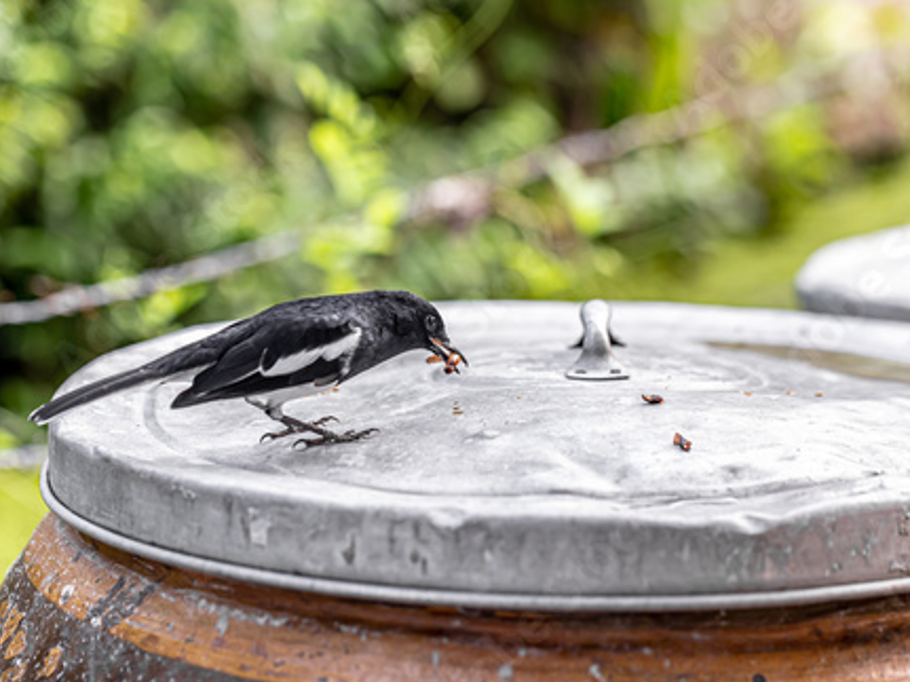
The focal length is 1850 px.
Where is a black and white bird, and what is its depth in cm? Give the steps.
Pixel: (290, 355)
Opposite edges: (32, 414), (442, 326)
Size in pixels = √((442 - 32)² + (414 - 326)²) = 419 px
Real size ≈ 18.0 cm
Distance = focal length · real size / size in pixels = 1850 · 18.0 / 419 = 79.5 cm
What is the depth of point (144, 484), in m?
0.73
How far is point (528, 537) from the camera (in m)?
0.68
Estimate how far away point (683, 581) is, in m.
0.68
